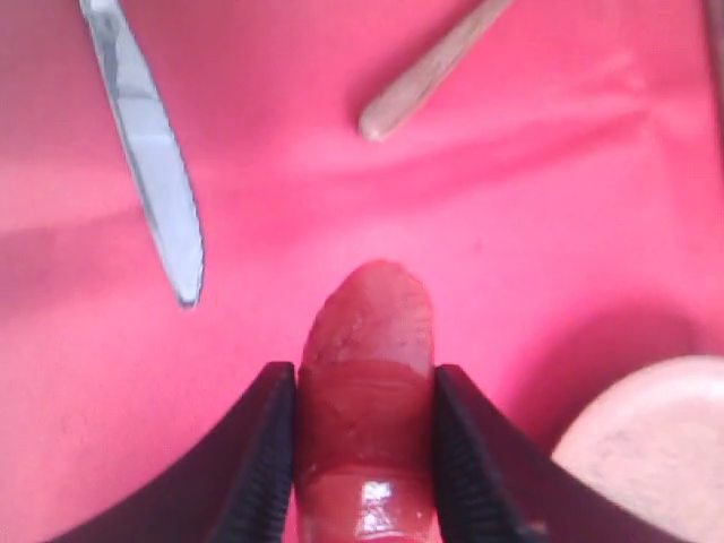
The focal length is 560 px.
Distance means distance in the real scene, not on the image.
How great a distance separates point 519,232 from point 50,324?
0.543 ft

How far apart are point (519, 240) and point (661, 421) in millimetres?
86

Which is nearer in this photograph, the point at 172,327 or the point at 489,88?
the point at 172,327

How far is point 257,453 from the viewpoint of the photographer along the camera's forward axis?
0.254ft

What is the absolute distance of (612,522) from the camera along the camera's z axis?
2.42 inches

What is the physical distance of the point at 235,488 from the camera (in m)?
0.067

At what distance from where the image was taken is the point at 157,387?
0.588ft

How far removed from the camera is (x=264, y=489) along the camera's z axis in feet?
0.236

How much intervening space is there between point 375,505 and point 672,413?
169mm

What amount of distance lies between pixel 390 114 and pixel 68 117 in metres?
0.107

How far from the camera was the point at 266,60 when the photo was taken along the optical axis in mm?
199

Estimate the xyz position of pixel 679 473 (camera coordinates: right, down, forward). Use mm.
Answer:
(121, 85, 214)

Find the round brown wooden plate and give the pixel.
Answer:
(645,454)

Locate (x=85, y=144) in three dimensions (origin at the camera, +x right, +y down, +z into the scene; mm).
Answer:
(-88, -34, 182)

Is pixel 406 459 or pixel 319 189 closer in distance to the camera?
pixel 406 459

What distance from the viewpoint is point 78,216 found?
179mm

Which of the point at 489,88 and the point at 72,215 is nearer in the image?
the point at 72,215

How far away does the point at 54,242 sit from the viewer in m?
0.176
